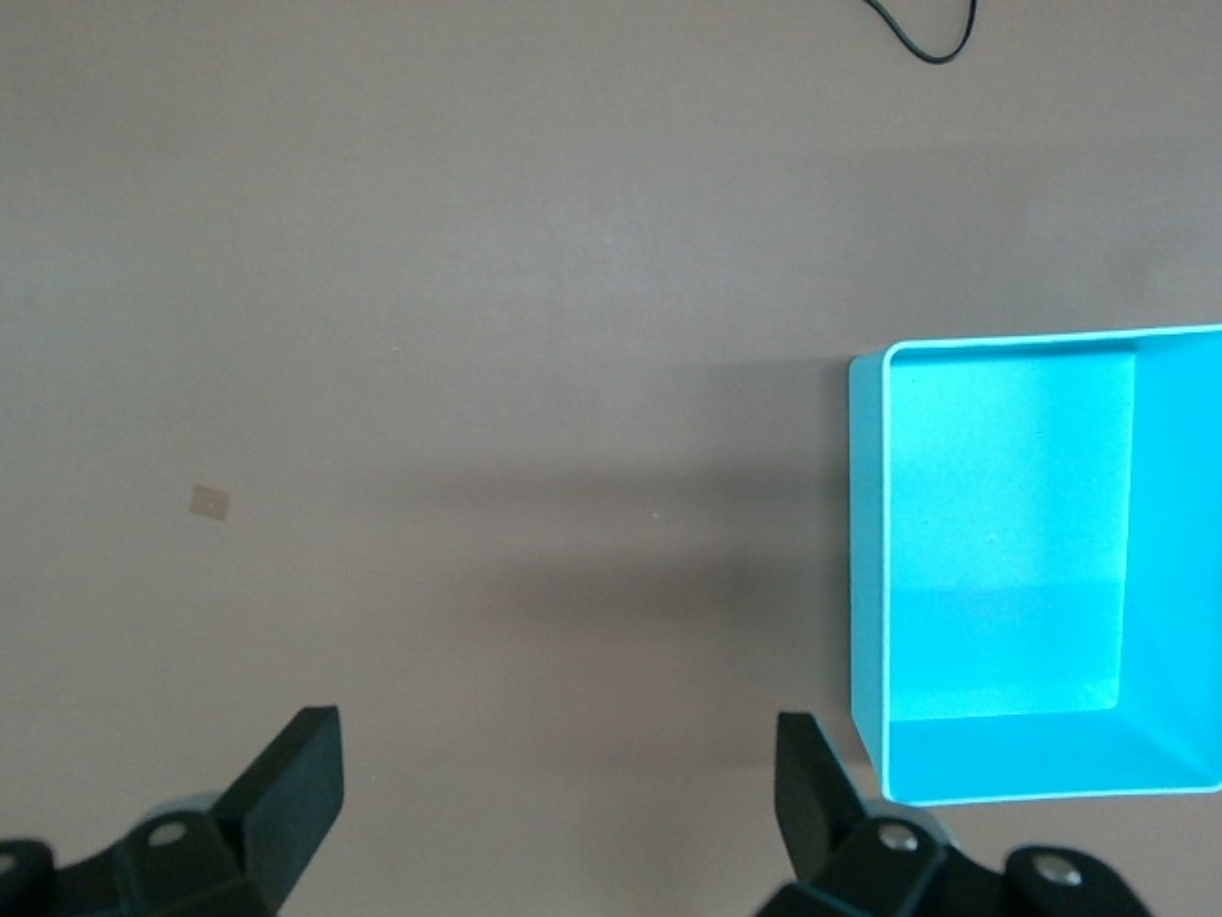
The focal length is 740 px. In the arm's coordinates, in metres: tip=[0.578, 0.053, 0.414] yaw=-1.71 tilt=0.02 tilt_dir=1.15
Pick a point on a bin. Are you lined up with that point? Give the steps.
Bin: pixel (869, 572)
Spot straight below the gripper: (604, 478)
Offset right in the image ≈ 0.189 m
Offset up in the image ≈ -0.062 m
Image right, in the arm's axes = (cos(yaw), sin(yaw)) = (cos(-1.71), sin(-1.71)) = (-0.139, -0.990)
Image up, in the arm's axes = (-sin(yaw), cos(yaw)) = (0.990, -0.139)
Move = offset right * image right + offset up * image up = 0.189 * (-0.139, -0.990) + (-0.062) * (0.990, -0.139) = (-0.088, -0.178) m
New position = tip + move = (0.578, 0.053) + (-0.088, -0.178) = (0.490, -0.125) m
Length of the move = sqrt((-0.088)^2 + (-0.178)^2) = 0.199 m
Lined up (within 0.02 m)? 0.199 >= 0.02, so no
